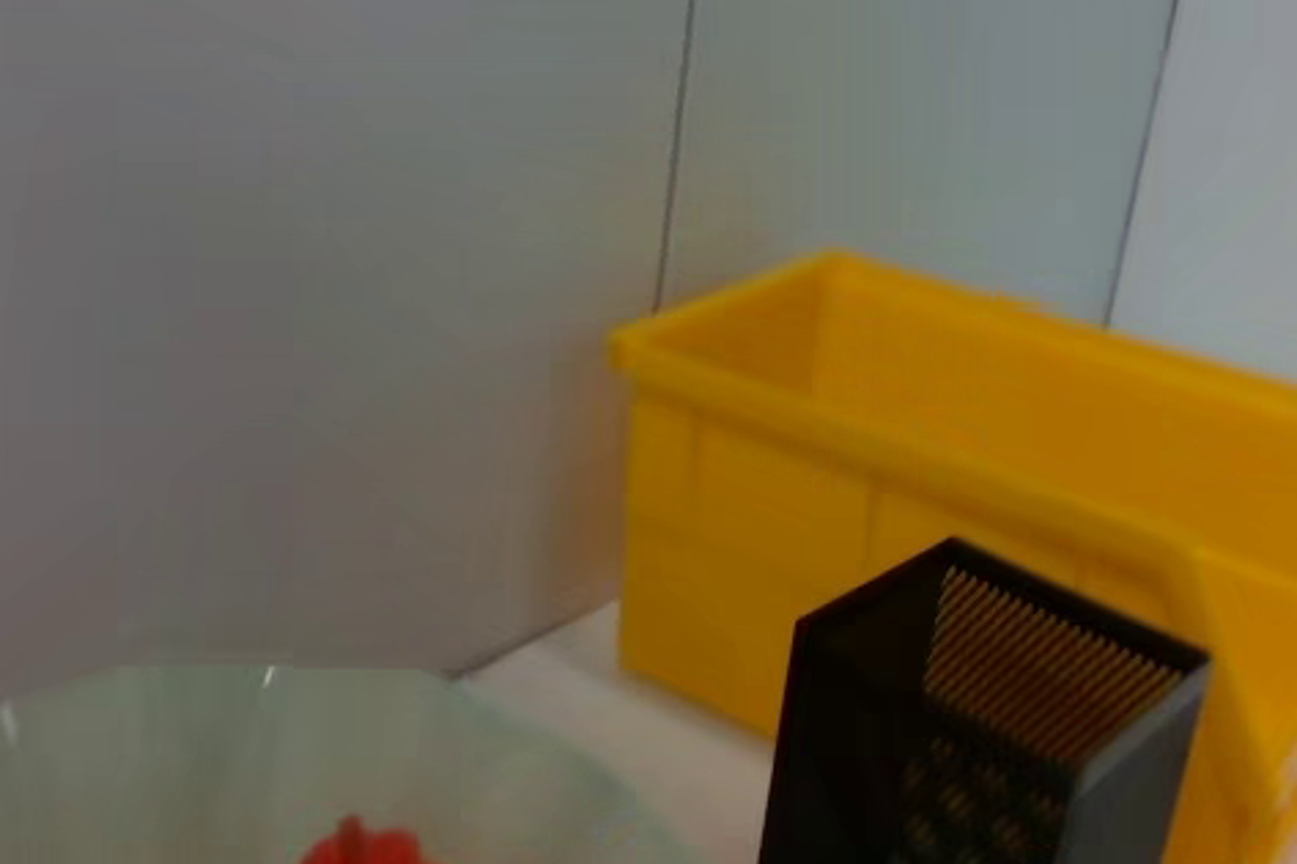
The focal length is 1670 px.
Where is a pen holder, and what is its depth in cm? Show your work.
Position in the image: (977, 755)
Edges: (779, 718), (1183, 779)
Span in the image = √((1183 − 779)² + (779 − 718)²) = 409 px
Physical span ≈ 9.5 cm
Depth = focal length × physical span ÷ span in the image = 1670 × 9.5 ÷ 409 = 38.8 cm
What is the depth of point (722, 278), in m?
0.594
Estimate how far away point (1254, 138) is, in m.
0.830
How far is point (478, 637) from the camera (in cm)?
54.8
